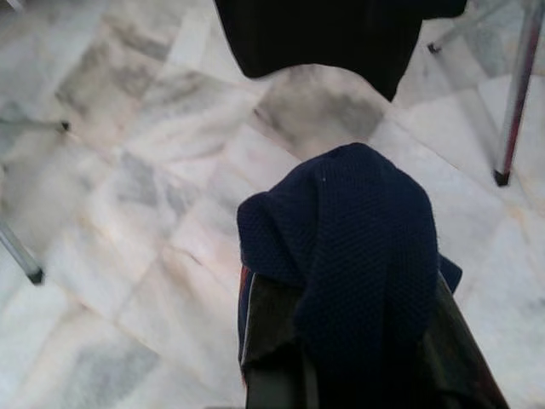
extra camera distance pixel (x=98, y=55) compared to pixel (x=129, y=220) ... 25 cm.
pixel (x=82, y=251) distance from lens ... 82 cm.
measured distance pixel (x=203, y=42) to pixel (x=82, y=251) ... 69 cm.
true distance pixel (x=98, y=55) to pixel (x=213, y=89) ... 44 cm.
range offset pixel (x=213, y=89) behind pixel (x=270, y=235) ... 90 cm.
